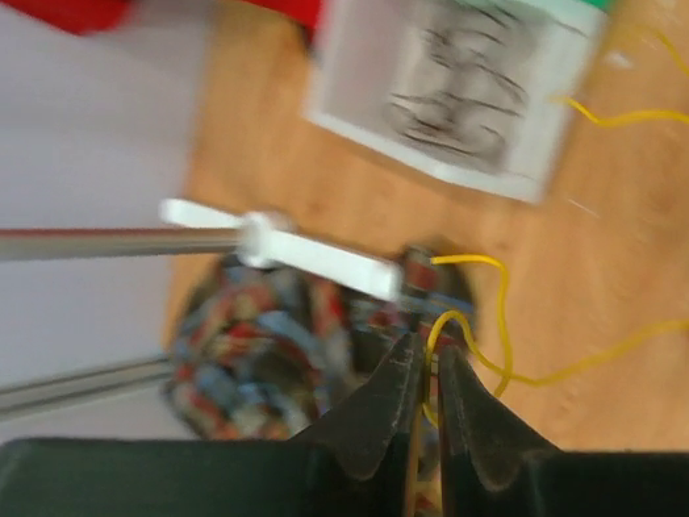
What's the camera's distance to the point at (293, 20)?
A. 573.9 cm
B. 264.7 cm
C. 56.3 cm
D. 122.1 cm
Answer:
C
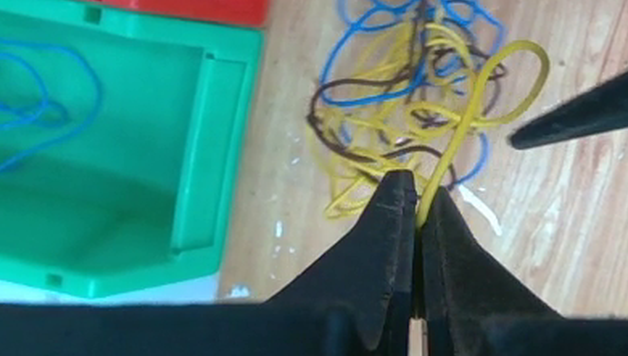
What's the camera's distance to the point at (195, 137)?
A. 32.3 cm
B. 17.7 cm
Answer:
A
